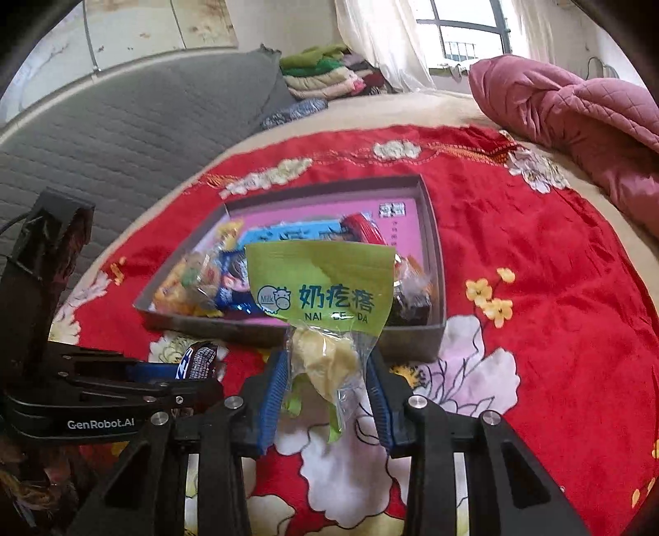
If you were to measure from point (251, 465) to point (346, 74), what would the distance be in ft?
6.665

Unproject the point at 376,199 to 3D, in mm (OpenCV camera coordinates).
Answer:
(63, -115, 306)

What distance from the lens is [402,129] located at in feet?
1.633

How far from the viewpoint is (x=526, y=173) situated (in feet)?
0.917

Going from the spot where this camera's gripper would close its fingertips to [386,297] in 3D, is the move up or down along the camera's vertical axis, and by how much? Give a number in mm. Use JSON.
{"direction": "up", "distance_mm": 33}

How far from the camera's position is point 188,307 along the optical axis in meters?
0.215

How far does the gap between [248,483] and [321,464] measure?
47 mm

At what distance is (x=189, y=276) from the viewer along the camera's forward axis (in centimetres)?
19.8

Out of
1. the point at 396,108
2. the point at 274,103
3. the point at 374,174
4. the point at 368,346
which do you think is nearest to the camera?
the point at 368,346

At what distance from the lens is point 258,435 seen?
0.065m

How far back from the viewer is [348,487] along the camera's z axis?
0.103m

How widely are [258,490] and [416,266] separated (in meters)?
0.183

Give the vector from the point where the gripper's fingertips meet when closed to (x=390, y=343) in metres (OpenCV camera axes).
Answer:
(0.037, -0.004, 0.015)

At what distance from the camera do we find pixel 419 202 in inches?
10.74

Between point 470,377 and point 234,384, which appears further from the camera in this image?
point 234,384

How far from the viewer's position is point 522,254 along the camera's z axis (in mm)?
180

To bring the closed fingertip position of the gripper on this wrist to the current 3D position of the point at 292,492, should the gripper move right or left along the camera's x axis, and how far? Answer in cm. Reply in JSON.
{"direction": "left", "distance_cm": 2.0}

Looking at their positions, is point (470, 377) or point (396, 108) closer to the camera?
point (470, 377)

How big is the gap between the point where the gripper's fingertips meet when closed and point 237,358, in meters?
0.090

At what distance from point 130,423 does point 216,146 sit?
111.7 cm

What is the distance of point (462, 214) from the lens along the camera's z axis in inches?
9.37

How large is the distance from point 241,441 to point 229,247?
22.4 centimetres

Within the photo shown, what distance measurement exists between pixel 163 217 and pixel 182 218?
0.092m

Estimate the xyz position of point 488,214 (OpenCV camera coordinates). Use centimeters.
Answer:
(17.6, -8.1, 22.6)

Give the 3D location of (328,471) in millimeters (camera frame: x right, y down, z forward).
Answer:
(1, 100, 113)

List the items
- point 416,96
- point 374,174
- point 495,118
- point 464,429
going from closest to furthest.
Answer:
point 464,429
point 374,174
point 495,118
point 416,96

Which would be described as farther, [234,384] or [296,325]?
[234,384]
